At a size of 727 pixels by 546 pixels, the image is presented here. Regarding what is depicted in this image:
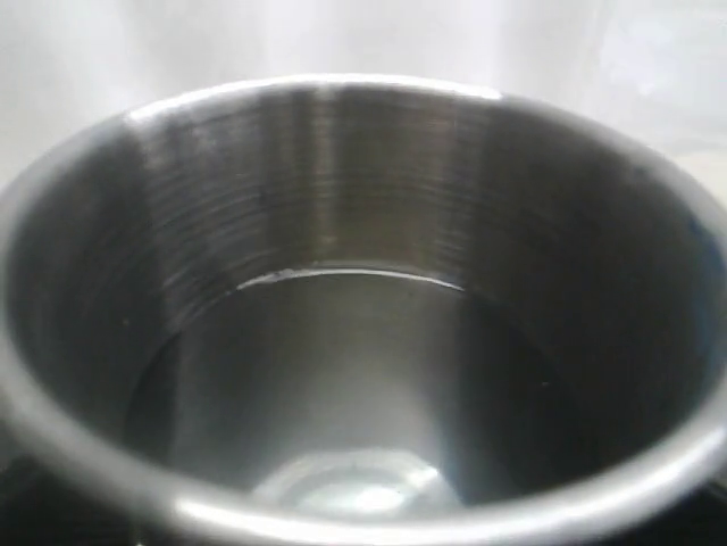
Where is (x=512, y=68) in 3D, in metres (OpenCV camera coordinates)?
(0.117, -0.138, 0.436)

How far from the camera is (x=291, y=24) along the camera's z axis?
1.197ft

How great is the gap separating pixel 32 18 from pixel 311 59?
164 mm

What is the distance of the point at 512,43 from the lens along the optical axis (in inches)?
16.72

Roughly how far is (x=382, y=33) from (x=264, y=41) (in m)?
0.08

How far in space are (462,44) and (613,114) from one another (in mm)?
167

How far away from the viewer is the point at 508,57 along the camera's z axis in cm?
42.9

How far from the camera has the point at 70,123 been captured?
0.35 metres

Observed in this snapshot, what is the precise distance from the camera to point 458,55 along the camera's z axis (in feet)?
1.36

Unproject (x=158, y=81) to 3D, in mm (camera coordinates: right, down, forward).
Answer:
(-129, -105, 357)

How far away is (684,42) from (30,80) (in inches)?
19.49

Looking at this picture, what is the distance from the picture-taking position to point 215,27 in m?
0.35

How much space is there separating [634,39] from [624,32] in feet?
0.04

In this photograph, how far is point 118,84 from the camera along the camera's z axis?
13.79 inches

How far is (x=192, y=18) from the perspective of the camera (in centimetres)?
34.4

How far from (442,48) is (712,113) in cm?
30.0

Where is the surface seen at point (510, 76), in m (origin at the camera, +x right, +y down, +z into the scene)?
(0.117, -0.133, 0.439)

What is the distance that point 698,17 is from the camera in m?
0.47
